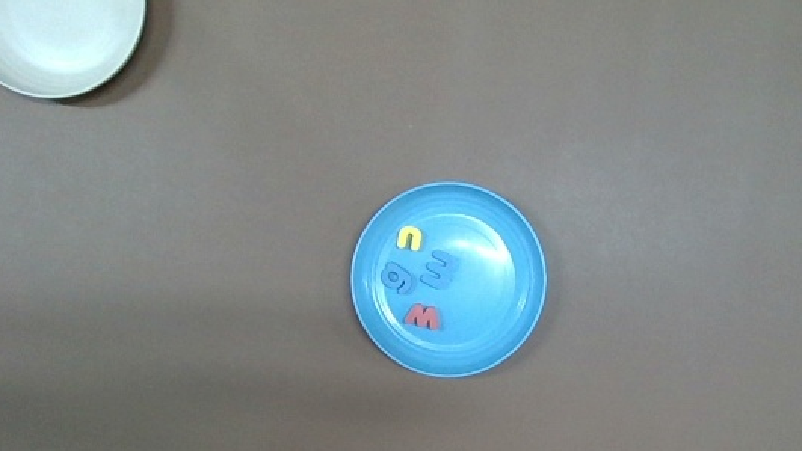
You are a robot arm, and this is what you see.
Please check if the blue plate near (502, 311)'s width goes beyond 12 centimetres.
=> Yes
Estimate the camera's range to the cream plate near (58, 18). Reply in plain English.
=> I'd say 59.0 centimetres.
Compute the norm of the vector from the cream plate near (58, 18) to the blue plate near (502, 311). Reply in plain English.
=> About 54.3 centimetres, straight-line.
